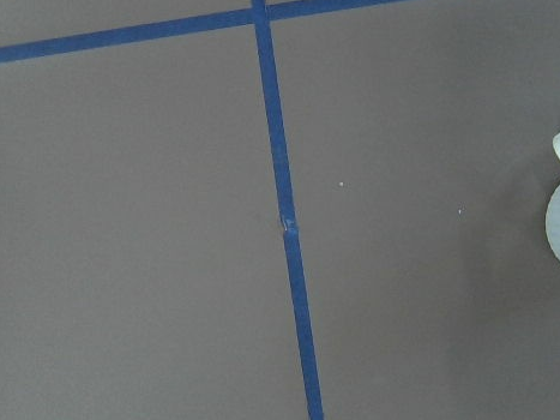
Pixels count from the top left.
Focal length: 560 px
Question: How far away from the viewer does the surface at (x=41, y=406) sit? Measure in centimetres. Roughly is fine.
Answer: Around 37 centimeters.

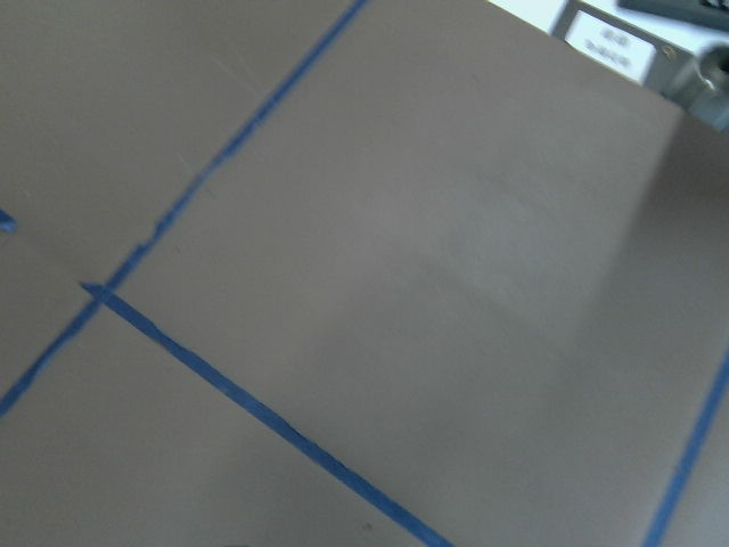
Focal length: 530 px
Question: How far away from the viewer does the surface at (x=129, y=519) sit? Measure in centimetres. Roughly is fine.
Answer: Around 33 centimeters.

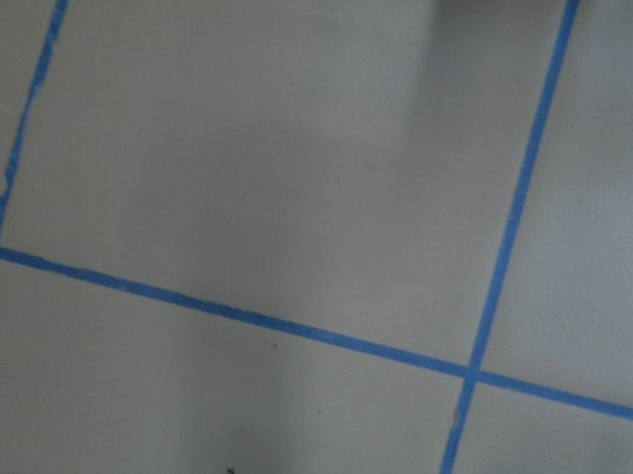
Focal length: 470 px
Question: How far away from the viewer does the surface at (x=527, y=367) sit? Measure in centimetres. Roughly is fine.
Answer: Around 37 centimeters.

